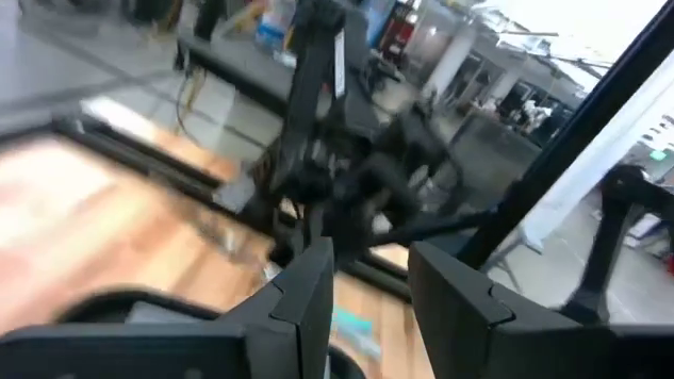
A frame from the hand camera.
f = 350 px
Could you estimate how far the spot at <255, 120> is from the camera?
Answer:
3237 mm.
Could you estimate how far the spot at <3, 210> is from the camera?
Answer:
417 mm.
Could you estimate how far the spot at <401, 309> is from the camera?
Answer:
611 mm.
